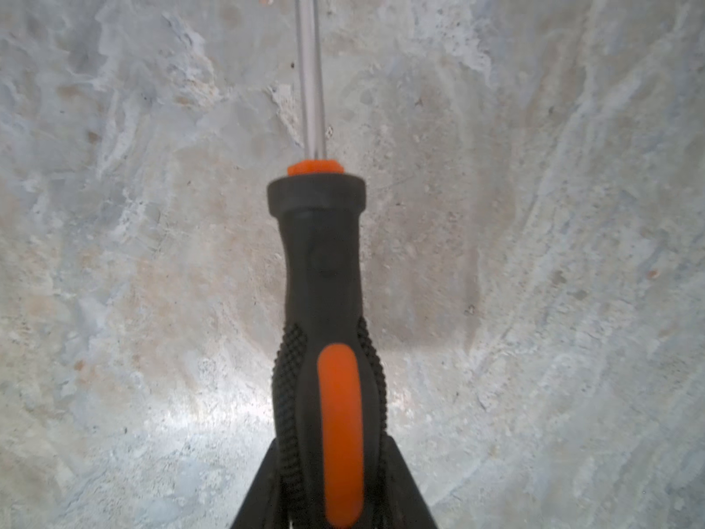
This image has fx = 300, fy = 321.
Q: Determine whether the point at (571, 322) is located at a distance greater than 33 centimetres from the camera.
A: Nope.
Q: In three-dimensional space, how far apart are the point at (148, 443) and the point at (40, 314)? No need to be exact.
A: 7 centimetres.
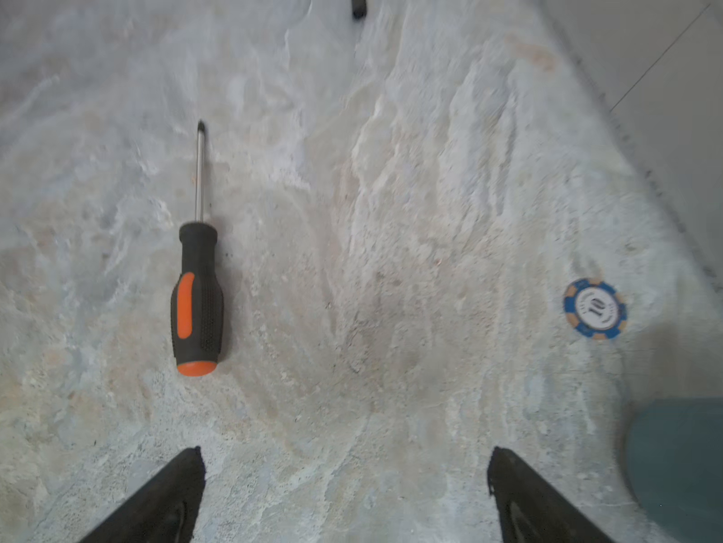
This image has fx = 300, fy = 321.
Q: Determine whether the screwdriver at (199, 292) is located at a distance greater than 40 centimetres from the camera.
A: Nope.
Q: In three-dimensional space, how far apart are the point at (499, 321) and the screwdriver at (199, 292)? No need to be exact.
A: 20 centimetres.
